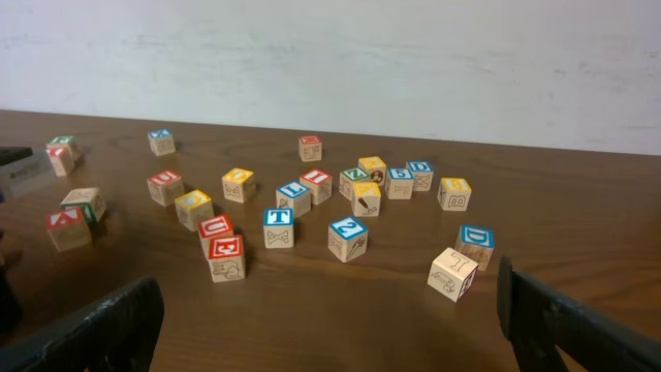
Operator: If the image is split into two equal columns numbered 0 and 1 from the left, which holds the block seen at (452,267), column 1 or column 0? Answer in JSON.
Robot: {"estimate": "column 1"}
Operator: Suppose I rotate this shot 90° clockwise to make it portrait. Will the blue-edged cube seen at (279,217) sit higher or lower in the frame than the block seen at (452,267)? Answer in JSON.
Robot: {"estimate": "higher"}
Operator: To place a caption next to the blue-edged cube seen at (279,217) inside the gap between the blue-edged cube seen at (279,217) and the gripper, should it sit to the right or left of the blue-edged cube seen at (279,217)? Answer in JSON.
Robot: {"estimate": "right"}
